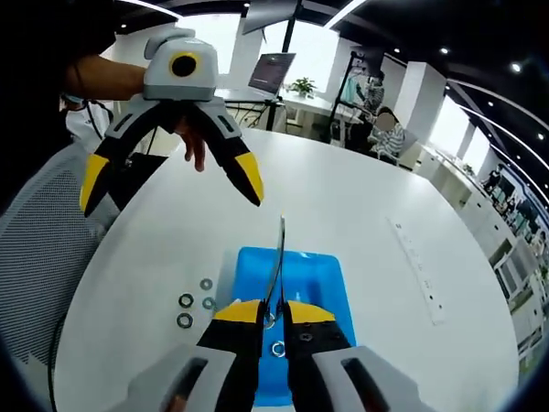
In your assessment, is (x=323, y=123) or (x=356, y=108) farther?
(x=323, y=123)

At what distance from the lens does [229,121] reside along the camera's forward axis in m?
0.18

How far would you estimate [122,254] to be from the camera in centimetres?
21.3

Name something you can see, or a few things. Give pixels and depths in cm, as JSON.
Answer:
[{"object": "container", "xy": [311, 284], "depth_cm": 24.5}]

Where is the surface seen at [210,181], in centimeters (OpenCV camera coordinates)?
(-13.6, -5.3, 39.7)

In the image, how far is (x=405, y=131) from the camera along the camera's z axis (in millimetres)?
1736

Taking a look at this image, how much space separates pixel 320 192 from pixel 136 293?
16.32 inches

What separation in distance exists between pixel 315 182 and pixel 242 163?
34.1cm

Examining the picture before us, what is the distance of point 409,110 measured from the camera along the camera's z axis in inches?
112.71

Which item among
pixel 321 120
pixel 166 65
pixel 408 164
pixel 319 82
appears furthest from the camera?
pixel 319 82

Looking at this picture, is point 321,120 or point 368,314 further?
point 321,120

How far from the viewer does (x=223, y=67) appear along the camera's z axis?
3.16 m

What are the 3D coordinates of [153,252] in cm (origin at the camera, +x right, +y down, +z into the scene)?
(-17.5, 6.5, 23.5)

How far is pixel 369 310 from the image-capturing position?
0.23 metres

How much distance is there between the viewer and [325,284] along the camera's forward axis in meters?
0.23

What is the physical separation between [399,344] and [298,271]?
0.20 m

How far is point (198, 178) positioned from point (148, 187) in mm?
112

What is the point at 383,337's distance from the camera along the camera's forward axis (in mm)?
192
